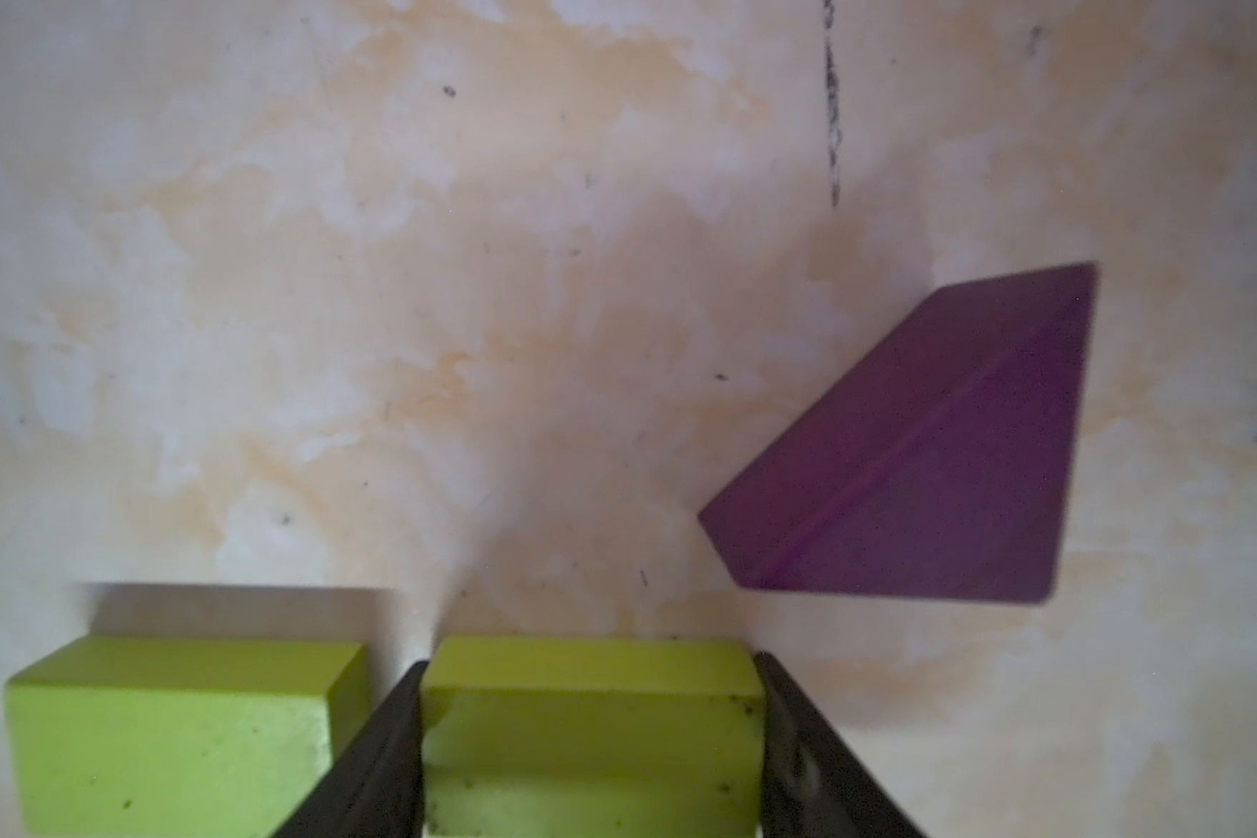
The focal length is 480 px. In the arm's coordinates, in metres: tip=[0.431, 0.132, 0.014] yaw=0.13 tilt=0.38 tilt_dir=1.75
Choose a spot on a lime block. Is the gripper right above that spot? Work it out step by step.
Lime block: at (592, 749)
Going straight down, the gripper lands at: (577, 695)
Gap right in the image ≈ 0.003 m
Gap up in the image ≈ 0.000 m
Image right, in the arm's axes = (cos(yaw), sin(yaw)) = (cos(0.13), sin(0.13)) = (0.992, 0.130)
Image up, in the arm's axes = (-sin(yaw), cos(yaw)) = (-0.130, 0.992)
Move = gap right × image right + gap up × image up = 0.003 × (0.992, 0.130) + 0.000 × (-0.130, 0.992) = (0.003, 0.000) m
New position = tip + move = (0.431, 0.132) + (0.003, 0.000) = (0.434, 0.132) m
Distance to move = √(0.003² + 0.000²) = 0.003 m
Lined up (within 0.02 m)? 0.003 < 0.02, so yes
